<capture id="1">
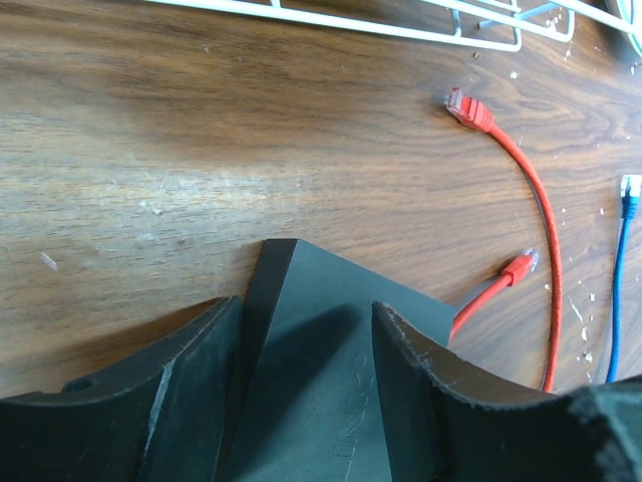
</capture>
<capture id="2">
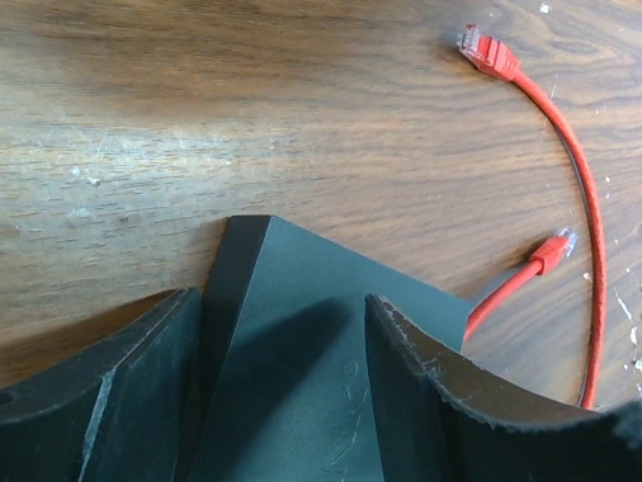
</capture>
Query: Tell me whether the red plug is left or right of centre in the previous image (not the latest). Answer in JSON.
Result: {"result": "right"}
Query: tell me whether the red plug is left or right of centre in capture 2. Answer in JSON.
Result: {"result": "right"}
